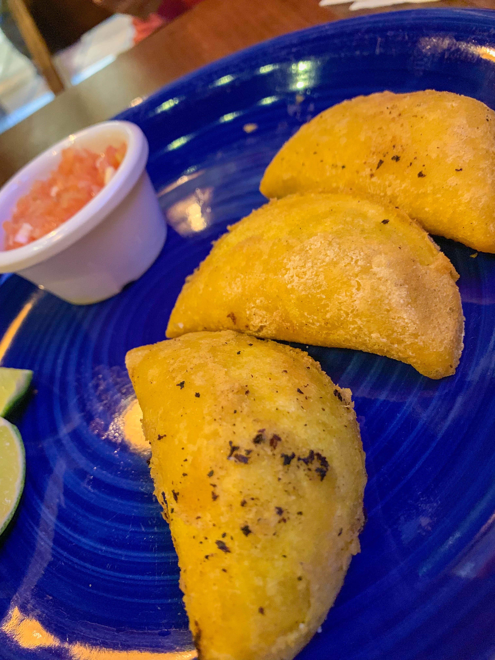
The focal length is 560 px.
Q1. For this image, determine the depth of the fried empanada @ (331, 283). (in centimetres) Answer in JSON.
A1. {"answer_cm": 19.8}

Q2. The surface at (410, 486) and the surface at (137, 153): how much farther off is the second one in centimetres? Answer in JSON.
A2. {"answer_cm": 6.7}

Q3. Determine whether the surface at (320, 495) is positioned at a distance of less than 10 cm from the camera. Answer in JSON.
A3. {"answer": false}

